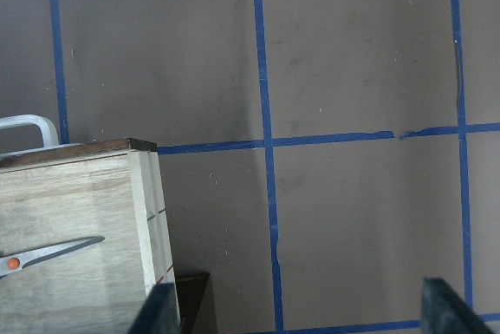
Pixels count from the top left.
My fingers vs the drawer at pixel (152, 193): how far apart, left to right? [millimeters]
111 millimeters left

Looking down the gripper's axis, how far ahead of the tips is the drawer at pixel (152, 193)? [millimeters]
About 183 millimeters

